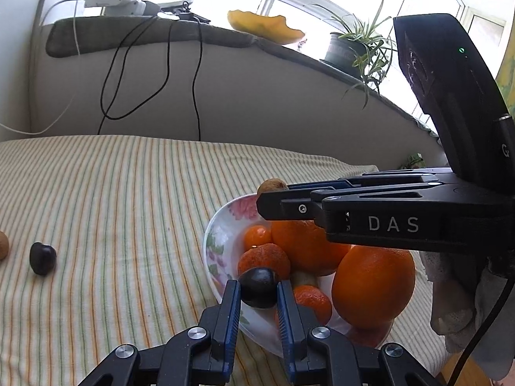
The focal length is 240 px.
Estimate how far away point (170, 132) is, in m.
0.446
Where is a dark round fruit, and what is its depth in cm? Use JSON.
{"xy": [259, 287], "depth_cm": 12.3}
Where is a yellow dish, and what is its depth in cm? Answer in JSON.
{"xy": [264, 28], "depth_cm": 35.9}
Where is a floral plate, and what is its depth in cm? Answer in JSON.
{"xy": [221, 240], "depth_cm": 18.5}
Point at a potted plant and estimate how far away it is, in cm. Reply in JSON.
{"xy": [353, 51], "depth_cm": 42.5}
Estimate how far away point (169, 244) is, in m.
0.196
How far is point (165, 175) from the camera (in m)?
0.261
